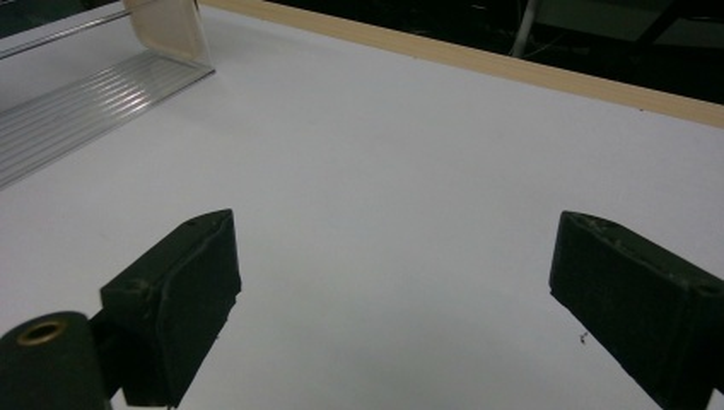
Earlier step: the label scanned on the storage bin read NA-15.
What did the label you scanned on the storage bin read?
NA-15
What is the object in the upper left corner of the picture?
A clear, ridged rack or tray-like object
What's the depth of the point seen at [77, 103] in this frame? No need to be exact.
The depth is 31 cm.
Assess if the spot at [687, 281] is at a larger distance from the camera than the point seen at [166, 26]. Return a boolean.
false
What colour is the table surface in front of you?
White
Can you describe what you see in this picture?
Two dark gripper fingers reach over a mostly empty white tabletop with a light wooden edge, and a clear ridged rack-like object sits at the upper left.
